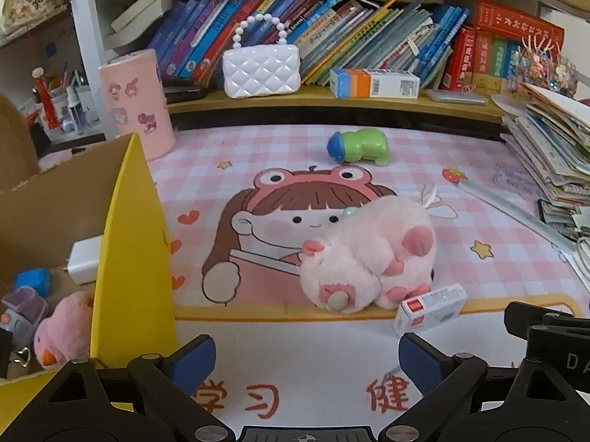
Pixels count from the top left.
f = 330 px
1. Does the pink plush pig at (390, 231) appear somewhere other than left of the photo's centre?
Yes.
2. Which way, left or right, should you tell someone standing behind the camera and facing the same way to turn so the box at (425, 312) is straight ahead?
Right.
